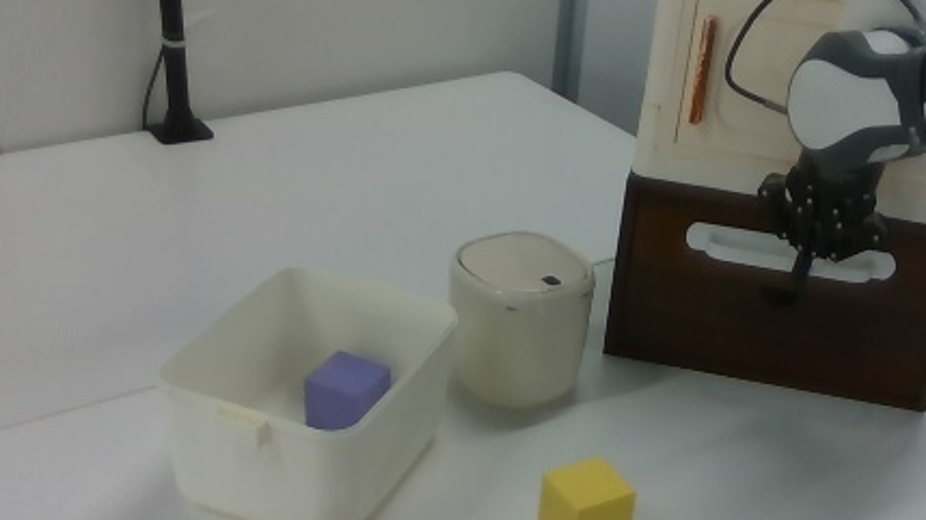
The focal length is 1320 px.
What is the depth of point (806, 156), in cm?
116.3
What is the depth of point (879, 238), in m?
1.195
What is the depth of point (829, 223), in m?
1.206
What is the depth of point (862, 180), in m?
1.148
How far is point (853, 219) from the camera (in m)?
1.198
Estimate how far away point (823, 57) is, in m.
0.961
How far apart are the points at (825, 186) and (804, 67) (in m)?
0.198
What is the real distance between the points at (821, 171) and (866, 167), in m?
0.039
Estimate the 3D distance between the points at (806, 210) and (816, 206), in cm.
1.0
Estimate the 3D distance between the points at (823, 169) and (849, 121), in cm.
20.4
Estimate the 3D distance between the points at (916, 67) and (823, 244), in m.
0.355
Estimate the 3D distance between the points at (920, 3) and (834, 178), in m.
0.185
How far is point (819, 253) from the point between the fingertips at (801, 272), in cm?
4.5
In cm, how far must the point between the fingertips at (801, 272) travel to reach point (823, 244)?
5.6
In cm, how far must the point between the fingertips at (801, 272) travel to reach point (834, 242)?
5.6
